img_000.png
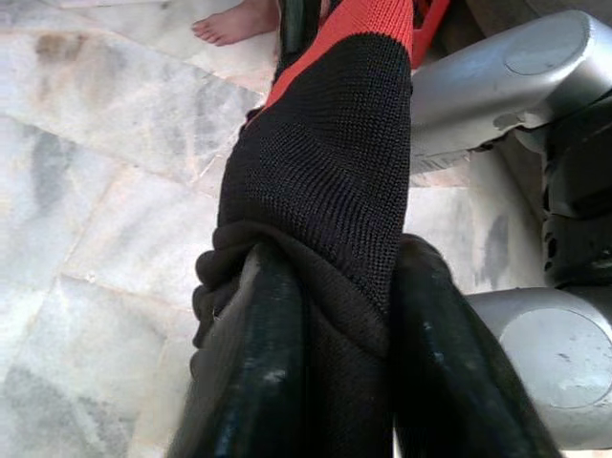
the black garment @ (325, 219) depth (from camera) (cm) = 7.1
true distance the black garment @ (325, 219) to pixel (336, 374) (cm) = 2.7
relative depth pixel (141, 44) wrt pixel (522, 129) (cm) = 66.5
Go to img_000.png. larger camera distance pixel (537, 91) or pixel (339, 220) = pixel (537, 91)
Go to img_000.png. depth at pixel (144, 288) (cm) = 78.0
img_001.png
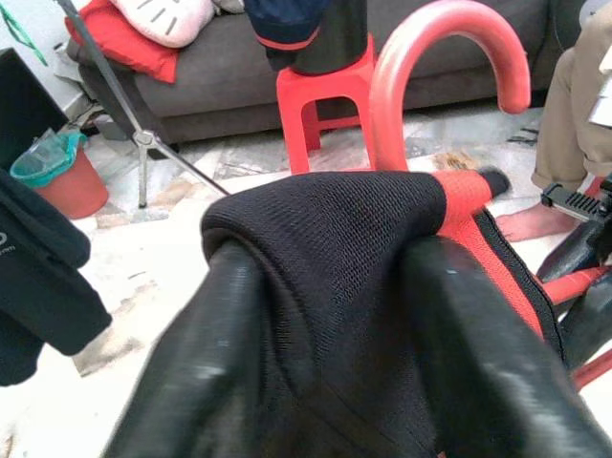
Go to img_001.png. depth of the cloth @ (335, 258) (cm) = 7.9
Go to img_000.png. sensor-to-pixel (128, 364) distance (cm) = 72.8
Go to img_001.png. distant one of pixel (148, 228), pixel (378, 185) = pixel (148, 228)
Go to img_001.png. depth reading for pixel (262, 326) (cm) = 6.9
